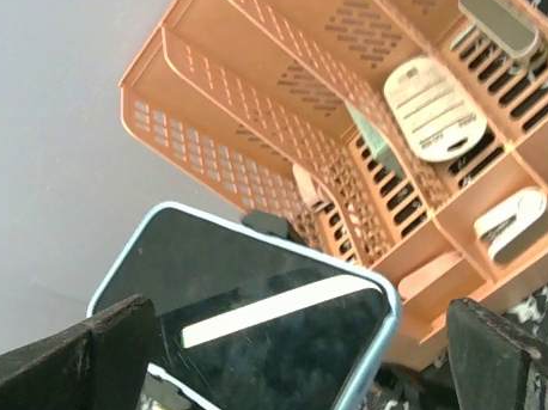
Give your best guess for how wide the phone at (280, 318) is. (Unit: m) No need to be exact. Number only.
0.07

